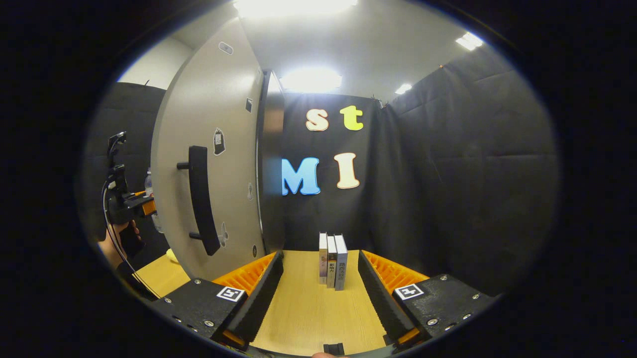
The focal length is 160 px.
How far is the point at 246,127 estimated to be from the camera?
13.67 inches

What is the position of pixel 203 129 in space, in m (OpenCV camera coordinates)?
(-0.167, -0.087, 0.173)

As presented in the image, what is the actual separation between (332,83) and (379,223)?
254.4 centimetres

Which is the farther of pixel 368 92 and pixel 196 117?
pixel 368 92

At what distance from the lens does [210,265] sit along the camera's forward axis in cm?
16.3

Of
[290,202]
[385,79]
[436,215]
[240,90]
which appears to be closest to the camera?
[240,90]

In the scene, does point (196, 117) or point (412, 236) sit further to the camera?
point (412, 236)

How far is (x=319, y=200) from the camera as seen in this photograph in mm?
1063

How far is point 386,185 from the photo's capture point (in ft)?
3.239

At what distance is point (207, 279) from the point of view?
5.59 inches

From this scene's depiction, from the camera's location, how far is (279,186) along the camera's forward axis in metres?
0.703

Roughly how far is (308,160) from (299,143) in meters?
0.158

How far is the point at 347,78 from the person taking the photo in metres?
2.051

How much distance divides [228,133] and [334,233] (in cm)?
96.5

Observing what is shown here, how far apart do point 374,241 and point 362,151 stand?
2.410 feet

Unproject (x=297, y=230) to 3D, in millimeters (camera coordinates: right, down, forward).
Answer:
(-150, 367, 1027)

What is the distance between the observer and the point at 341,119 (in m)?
1.158
